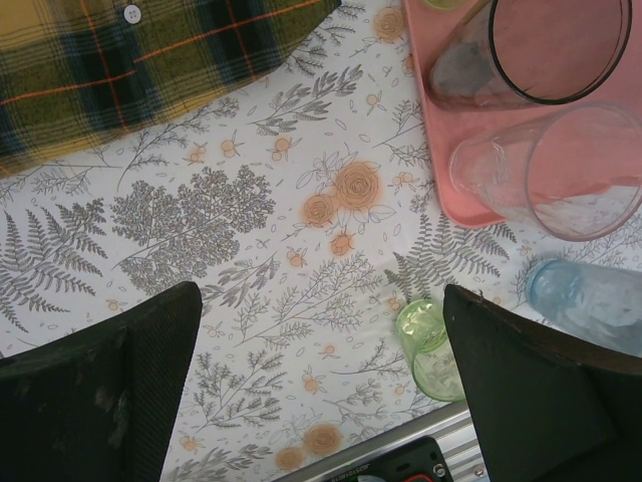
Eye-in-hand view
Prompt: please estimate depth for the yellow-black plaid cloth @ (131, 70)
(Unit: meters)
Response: 0.304 m

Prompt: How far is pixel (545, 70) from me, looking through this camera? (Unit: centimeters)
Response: 27.2 cm

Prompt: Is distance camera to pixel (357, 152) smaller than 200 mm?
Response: Nope

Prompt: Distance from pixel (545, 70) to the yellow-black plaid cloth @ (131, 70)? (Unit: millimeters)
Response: 306 mm

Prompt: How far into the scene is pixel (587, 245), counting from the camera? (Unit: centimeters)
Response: 39.9 cm

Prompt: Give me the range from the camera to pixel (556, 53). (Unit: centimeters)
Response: 26.1 cm

